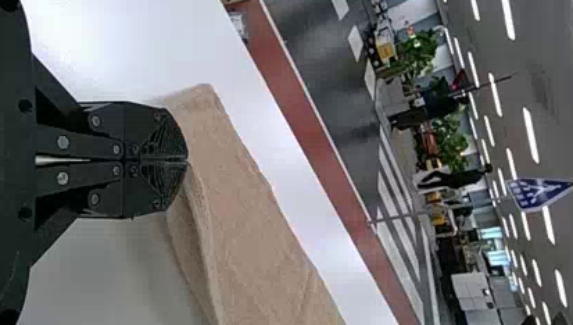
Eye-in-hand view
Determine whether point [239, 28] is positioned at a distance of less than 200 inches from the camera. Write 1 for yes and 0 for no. 1
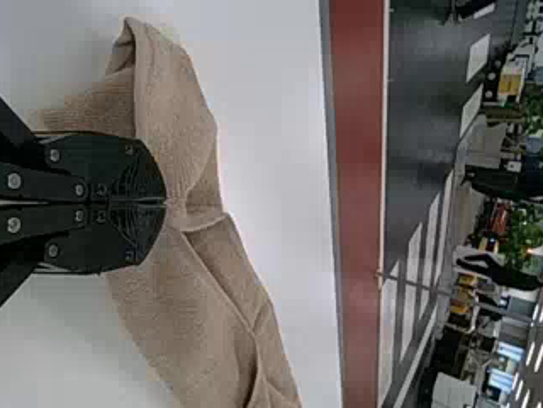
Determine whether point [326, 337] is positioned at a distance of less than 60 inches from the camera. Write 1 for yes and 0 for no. 1
